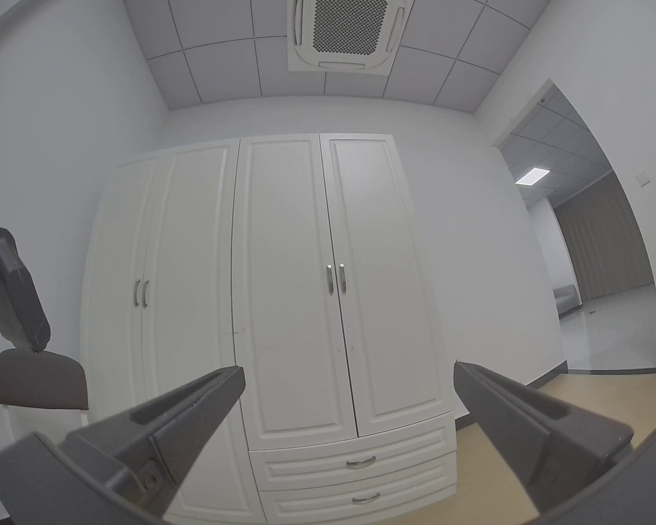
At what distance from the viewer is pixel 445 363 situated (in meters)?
0.776

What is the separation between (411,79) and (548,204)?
507.2cm

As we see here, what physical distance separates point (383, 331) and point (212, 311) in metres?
0.644

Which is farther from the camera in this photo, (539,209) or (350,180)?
(539,209)

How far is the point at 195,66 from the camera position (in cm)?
138.7

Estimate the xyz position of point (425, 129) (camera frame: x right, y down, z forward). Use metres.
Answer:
(0.936, -1.299, 1.890)

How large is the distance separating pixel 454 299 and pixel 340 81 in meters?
2.139

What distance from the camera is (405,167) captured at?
1.700 m

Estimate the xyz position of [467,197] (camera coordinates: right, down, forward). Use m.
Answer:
(1.188, -0.552, 1.697)

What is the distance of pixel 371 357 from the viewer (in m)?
0.797

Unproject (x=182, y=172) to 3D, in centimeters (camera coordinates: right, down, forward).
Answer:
(-70.2, -42.0, 94.1)

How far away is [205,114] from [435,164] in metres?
2.151

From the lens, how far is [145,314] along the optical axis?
763 mm

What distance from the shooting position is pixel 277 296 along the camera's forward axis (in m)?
0.831

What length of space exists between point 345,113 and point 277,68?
2.428ft

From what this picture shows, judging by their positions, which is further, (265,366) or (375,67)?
(375,67)

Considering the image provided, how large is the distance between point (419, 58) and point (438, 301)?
83.63 inches

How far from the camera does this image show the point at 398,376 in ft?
2.567

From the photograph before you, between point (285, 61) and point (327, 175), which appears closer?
point (327, 175)

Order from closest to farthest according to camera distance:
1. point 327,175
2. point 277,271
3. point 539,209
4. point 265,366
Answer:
point 265,366 → point 277,271 → point 327,175 → point 539,209

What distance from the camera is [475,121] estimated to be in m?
2.062

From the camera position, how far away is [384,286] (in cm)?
87.3

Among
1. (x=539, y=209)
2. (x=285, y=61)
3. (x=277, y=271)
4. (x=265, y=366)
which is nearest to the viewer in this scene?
(x=265, y=366)
